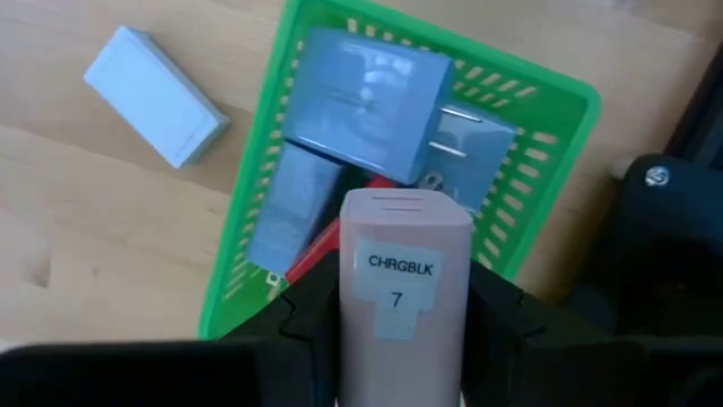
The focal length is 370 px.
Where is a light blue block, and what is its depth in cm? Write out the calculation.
Position in the image: (373, 84)
Edges: (349, 162), (385, 42)
Apparent span = √((385 − 349)² + (162 − 42)²) = 125 px
Physical span ≈ 4.4 cm
Depth = focal length × physical span ÷ apparent span = 370 × 4.4 ÷ 125 = 13.0 cm
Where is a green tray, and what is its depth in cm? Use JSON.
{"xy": [543, 101], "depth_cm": 13.4}
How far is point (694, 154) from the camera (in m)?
0.16
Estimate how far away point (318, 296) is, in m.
0.07
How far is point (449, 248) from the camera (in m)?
0.07
